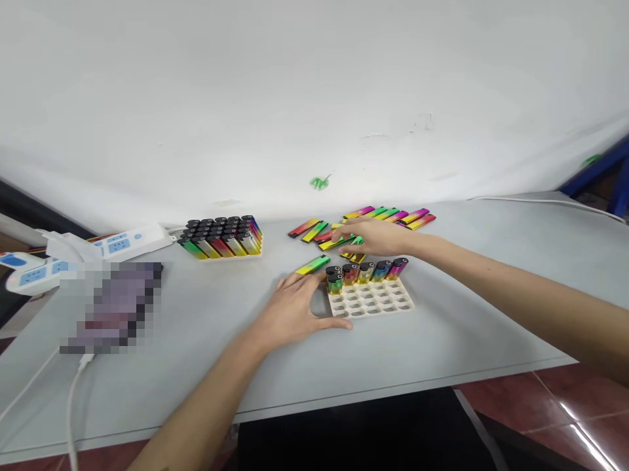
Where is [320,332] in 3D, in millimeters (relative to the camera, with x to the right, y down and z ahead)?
(7, 161, 260)

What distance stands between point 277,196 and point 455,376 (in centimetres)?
45.5

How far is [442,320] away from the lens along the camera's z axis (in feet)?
0.93

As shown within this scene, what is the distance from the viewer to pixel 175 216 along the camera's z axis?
0.46m

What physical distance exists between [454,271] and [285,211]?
330mm

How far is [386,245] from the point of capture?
0.29 meters

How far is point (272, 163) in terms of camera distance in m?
0.39

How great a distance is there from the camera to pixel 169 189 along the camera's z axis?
42.6cm

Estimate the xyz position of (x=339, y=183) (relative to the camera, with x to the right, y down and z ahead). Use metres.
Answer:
(0.051, -0.140, 0.420)

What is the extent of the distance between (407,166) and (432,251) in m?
0.25

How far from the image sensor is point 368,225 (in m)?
0.31

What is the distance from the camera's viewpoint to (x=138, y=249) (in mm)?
406

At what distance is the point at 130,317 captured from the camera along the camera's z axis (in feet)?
1.13

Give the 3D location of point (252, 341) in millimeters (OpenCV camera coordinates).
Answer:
(-71, 162, 242)

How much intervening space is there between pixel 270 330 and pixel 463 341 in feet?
0.80

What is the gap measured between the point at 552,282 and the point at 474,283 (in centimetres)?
6.3

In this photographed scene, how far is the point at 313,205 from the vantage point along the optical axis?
45.4 cm

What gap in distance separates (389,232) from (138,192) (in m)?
0.50
